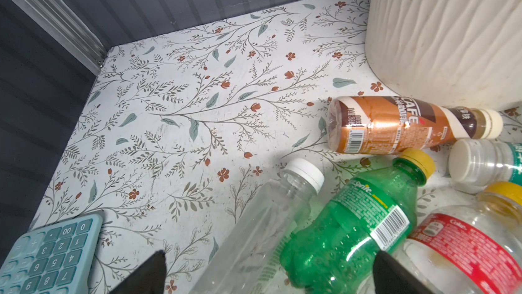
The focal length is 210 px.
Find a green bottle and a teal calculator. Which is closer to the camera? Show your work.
Green bottle: at (366, 221), depth ≈ 15.9 cm
Teal calculator: at (37, 292), depth ≈ 22.2 cm
Depths: 15.9 < 22.2
Closer to the camera: green bottle
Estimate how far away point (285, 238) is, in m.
0.17
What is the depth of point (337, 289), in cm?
15.4
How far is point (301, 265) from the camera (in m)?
0.16
